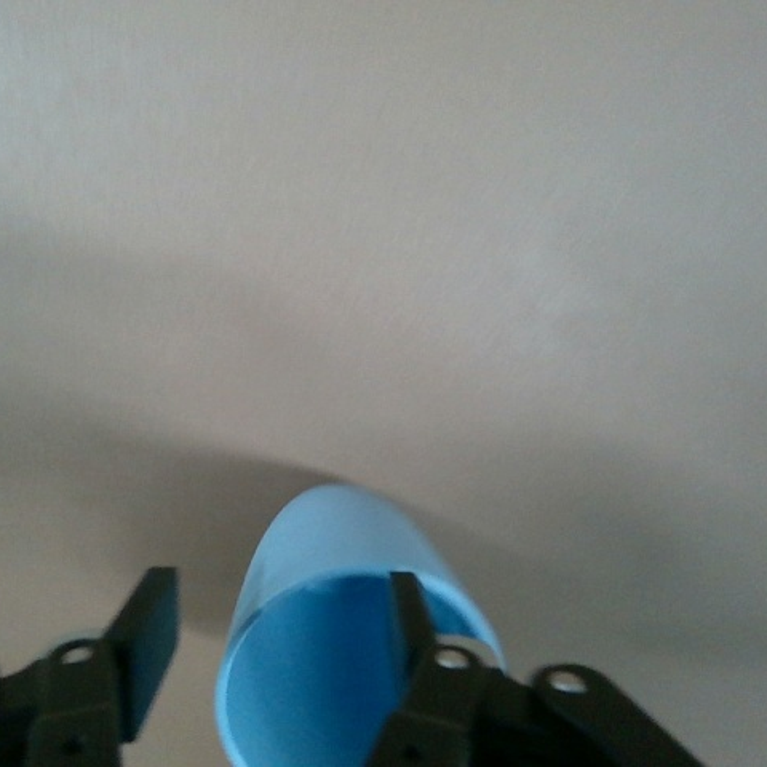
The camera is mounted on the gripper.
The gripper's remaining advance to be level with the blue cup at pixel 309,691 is 48 millimeters.
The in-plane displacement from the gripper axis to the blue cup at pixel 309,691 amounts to 7 millimeters right and 48 millimeters down.
